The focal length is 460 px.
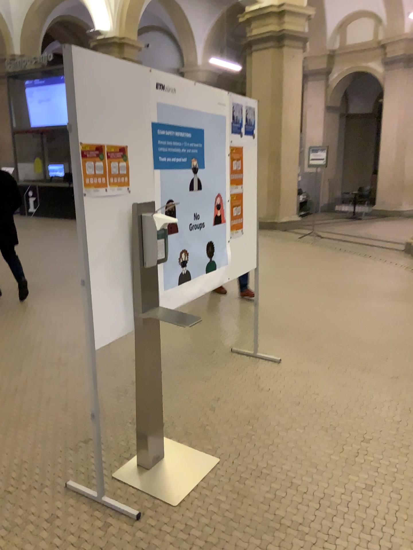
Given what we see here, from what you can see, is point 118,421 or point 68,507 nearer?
point 68,507

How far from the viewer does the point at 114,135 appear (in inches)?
76.1

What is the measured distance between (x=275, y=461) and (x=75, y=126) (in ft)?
6.10

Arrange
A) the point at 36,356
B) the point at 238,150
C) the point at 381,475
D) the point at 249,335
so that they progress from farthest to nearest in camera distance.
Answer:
1. the point at 249,335
2. the point at 36,356
3. the point at 238,150
4. the point at 381,475

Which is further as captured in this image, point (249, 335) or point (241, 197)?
point (249, 335)

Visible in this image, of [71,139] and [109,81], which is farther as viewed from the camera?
[109,81]

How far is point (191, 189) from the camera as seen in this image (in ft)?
8.37

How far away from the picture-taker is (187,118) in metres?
2.44

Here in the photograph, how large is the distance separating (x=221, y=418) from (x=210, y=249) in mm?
1032

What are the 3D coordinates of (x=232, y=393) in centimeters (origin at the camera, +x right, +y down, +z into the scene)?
(18, 83, 306)

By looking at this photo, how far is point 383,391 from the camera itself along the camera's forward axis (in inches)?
120

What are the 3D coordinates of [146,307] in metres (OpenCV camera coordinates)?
(-0.28, 0.18, 2.14)

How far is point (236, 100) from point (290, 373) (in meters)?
1.94

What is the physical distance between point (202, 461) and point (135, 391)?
1.69ft

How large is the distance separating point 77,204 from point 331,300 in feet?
12.3

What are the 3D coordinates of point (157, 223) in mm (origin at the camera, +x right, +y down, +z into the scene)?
(-218, -205, 2053)

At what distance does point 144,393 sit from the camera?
2.26 metres

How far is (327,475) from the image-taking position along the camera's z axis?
7.37 feet

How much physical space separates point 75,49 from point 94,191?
0.53 m

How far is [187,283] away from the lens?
2615mm

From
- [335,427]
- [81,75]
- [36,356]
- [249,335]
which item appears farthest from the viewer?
[249,335]

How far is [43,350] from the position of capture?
379 centimetres

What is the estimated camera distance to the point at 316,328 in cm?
422
